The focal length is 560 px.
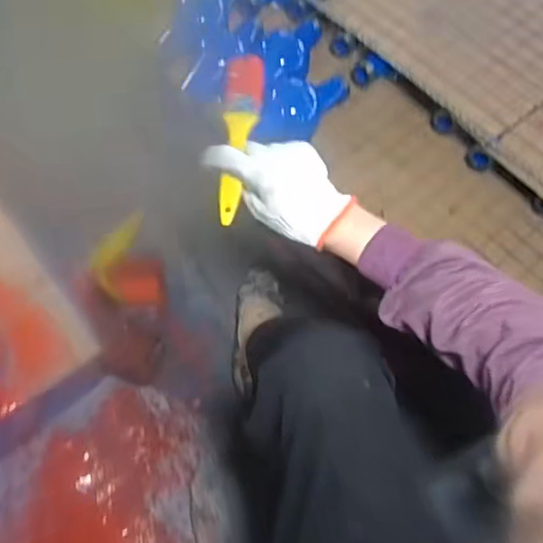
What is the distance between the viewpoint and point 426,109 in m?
0.932

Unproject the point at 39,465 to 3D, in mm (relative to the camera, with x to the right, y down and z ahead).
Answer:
(-330, 275, 802)

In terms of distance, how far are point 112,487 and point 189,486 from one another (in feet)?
0.352

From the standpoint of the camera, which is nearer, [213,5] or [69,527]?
[69,527]

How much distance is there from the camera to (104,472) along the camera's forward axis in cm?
80.0

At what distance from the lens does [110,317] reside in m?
0.853

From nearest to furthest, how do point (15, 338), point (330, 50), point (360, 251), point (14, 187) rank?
point (360, 251)
point (15, 338)
point (330, 50)
point (14, 187)

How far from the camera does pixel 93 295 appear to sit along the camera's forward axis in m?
0.861

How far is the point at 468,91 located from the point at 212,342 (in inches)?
21.19

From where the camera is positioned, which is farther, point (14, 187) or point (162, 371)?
point (14, 187)

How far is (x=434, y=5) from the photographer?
2.944 feet

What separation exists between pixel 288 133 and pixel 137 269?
0.341 metres

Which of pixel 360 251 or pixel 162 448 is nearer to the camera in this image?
pixel 360 251

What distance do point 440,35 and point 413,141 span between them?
0.544 ft

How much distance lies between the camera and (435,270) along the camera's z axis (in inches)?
17.75

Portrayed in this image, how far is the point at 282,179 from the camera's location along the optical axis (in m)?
0.520

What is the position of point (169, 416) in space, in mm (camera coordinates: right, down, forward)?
(-153, 216, 844)

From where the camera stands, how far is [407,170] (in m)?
0.878

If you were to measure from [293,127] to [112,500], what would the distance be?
58.2 cm

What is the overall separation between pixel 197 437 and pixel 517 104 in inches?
26.39

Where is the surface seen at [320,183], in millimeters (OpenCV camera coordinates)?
(47, -85, 541)

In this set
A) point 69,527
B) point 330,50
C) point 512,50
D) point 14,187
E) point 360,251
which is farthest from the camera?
point 14,187

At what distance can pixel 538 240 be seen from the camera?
818 mm
